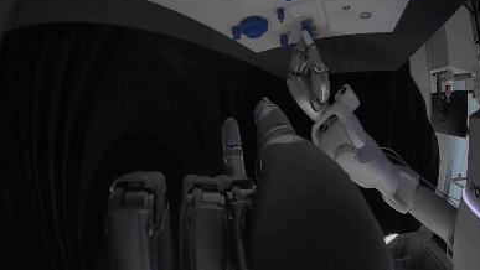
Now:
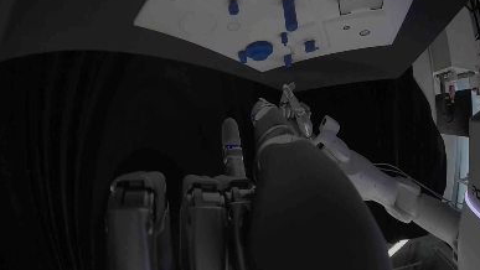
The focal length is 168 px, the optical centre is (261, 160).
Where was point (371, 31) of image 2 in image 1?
[372, 14]
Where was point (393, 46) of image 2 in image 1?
[394, 34]
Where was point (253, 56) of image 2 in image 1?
[247, 33]
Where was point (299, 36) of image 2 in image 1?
[296, 13]
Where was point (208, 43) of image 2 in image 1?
[200, 16]
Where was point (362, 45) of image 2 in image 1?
[362, 30]
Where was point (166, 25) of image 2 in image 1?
out of view
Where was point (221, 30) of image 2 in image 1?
[213, 1]
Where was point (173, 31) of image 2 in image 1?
[162, 0]
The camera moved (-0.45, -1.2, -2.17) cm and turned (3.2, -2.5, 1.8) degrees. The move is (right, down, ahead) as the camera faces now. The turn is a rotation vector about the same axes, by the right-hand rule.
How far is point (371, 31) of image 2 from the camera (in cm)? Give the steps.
Same point in image 1: (372, 14)
Lens distortion: too large to triangulate
Depth ≈ 28.4 cm
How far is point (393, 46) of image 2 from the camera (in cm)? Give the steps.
Same point in image 1: (394, 34)
Lens distortion: too large to triangulate
Depth ≈ 36.3 cm
